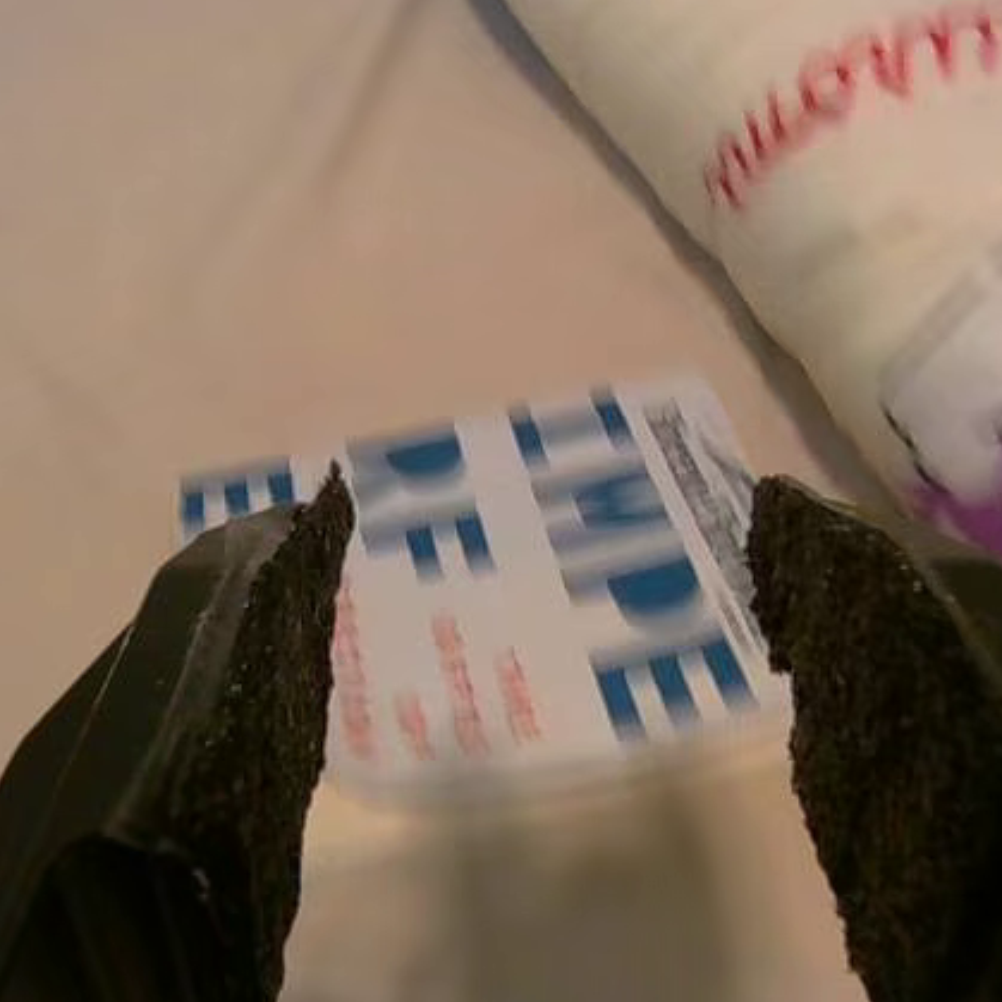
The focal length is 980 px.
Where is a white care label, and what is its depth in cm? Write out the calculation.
Location: (546, 620)
Opposite edges: (449, 422), (524, 773)
Apparent size = sqrt((524 - 449)^2 + (773 - 422)^2) = 359 px
Actual size ≈ 12.9 cm
Depth = focal length * actual size / apparent size = 980 * 12.9 / 359 = 35.2 cm
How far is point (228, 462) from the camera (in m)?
0.37
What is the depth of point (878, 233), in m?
0.29
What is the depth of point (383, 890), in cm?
28.7
